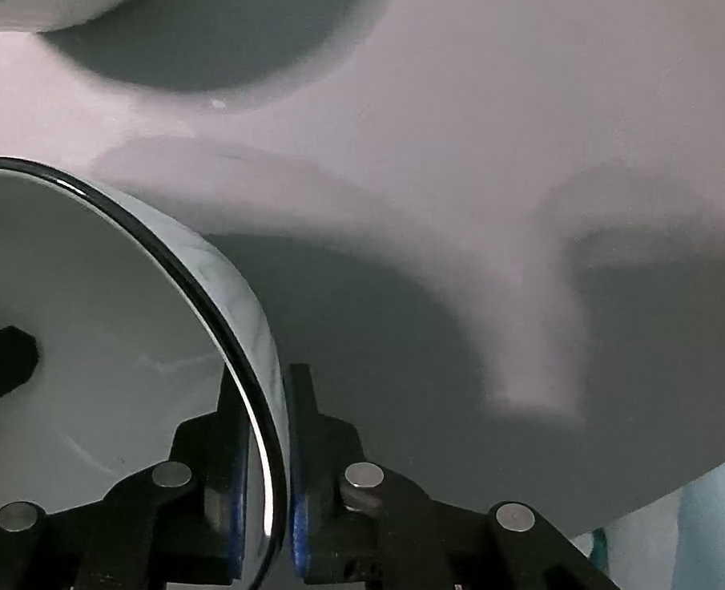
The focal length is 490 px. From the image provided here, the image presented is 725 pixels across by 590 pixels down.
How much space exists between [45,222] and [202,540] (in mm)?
87

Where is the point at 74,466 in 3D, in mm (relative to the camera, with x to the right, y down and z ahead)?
(-88, 57, 131)

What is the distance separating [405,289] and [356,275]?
0.018 meters

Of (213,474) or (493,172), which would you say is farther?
(493,172)

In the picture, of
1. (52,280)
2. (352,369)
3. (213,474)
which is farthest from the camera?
(352,369)

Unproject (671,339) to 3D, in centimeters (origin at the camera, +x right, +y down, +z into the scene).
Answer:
(13.0, 2.0, 17.6)

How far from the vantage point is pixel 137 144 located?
162mm

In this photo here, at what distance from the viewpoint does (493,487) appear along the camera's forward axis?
19.0cm

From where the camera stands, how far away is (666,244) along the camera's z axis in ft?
0.553

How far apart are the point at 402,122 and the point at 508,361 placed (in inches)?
3.68

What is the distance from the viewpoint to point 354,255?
0.559 feet

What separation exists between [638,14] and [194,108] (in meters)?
0.177

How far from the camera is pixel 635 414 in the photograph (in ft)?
0.601

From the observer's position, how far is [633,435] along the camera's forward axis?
185 millimetres

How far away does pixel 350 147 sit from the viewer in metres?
0.163

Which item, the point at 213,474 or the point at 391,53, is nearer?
the point at 213,474

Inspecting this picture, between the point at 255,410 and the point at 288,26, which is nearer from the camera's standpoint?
the point at 255,410

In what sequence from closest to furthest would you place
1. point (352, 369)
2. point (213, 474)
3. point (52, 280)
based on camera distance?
point (213, 474) < point (52, 280) < point (352, 369)

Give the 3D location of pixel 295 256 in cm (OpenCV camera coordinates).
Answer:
(-2.3, -1.3, 17.0)

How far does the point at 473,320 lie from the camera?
0.575 feet

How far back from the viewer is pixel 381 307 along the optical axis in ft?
0.572

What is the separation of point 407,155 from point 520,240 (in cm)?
5.0

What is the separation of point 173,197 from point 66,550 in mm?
133
